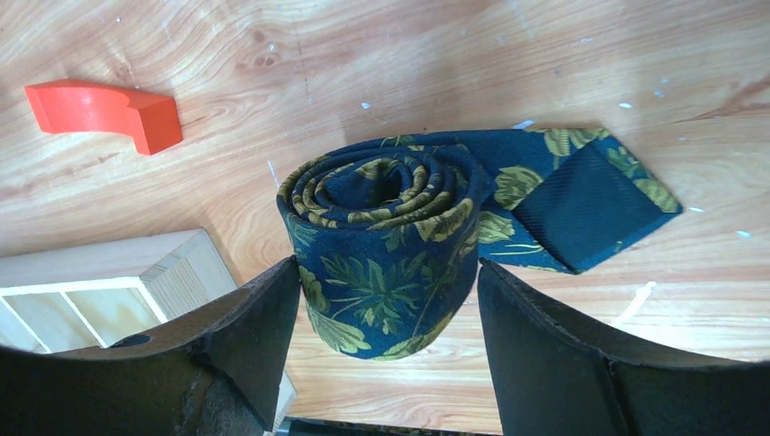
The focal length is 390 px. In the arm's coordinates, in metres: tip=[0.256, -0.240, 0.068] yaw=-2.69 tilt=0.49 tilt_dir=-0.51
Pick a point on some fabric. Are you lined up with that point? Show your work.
Fabric: pixel (538, 199)
Going straight down, the gripper lands at: (388, 267)
Offset right in the image ≈ 0.054 m
Offset up in the image ≈ 0.015 m
Image right, in the arm's axes = (cos(yaw), sin(yaw)) = (cos(-2.69), sin(-2.69)) = (-0.900, -0.436)
Image up, in the arm's axes = (-sin(yaw), cos(yaw)) = (0.436, -0.900)
Move = offset right × image right + offset up × image up = 0.054 × (-0.900, -0.436) + 0.015 × (0.436, -0.900) = (-0.042, -0.037) m
Target = tip + move = (0.256, -0.240) + (-0.042, -0.037) = (0.214, -0.277) m
Distance to move = √((-0.042)² + (-0.037)²) = 0.056 m
Lined up (within 0.02 m)? 0.056 ≥ 0.02, so no
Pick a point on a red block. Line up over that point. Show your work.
Red block: pixel (75, 104)
Going straight down, the gripper lands at: (388, 267)
Offset right in the image ≈ -0.191 m
Offset up in the image ≈ 0.041 m
Image right, in the arm's axes = (cos(yaw), sin(yaw)) = (cos(-2.69), sin(-2.69)) = (-0.900, -0.436)
Image up, in the arm's axes = (-sin(yaw), cos(yaw)) = (0.436, -0.900)
Move = offset right × image right + offset up × image up = -0.191 × (-0.900, -0.436) + 0.041 × (0.436, -0.900) = (0.190, 0.046) m
Target = tip + move = (0.256, -0.240) + (0.190, 0.046) = (0.446, -0.194) m
Distance to move = √(0.190² + 0.046²) = 0.195 m
Lined up already (within 0.02 m)? 0.195 ≥ 0.02, so no
